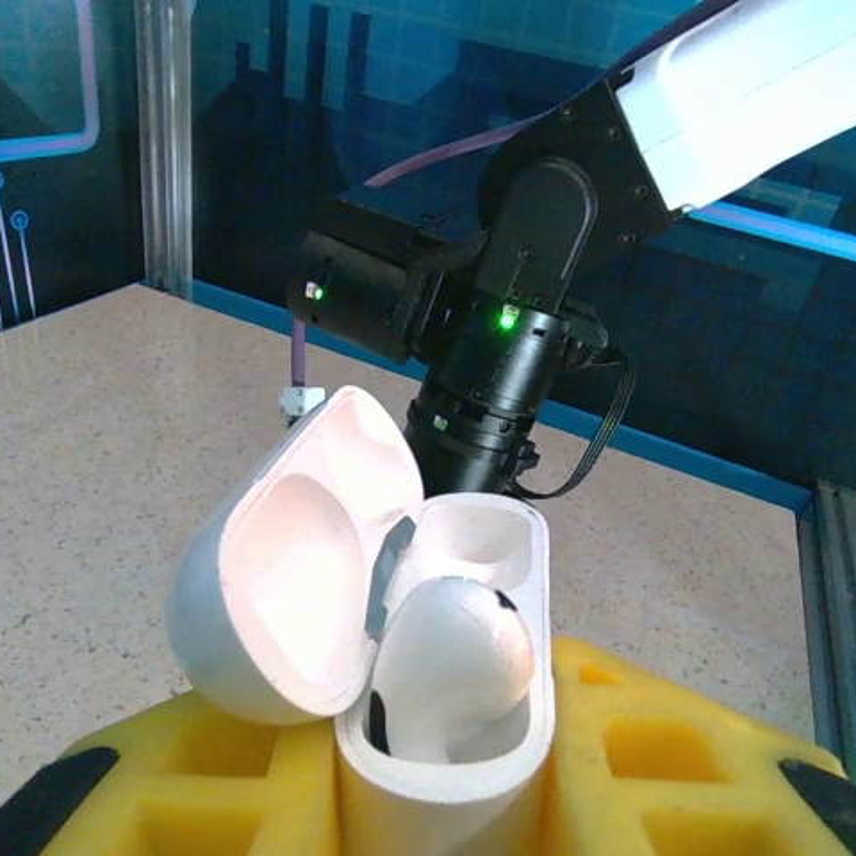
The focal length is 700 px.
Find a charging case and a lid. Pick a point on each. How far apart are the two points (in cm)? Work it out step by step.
Charging case: at (295, 578), depth ≈ 6.9 cm
Lid: at (275, 614), depth ≈ 6.3 cm
Gap across the image ≈ 0.2 cm
Depth gap = 6.9 − 6.3 = 0.6 cm
Total distance = √(gap across the image² + depth gap²) = √(0.2² + 0.6²) = 0.6 cm
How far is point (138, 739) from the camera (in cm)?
6.2
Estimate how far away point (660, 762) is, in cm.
6.6
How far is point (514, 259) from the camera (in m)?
0.263
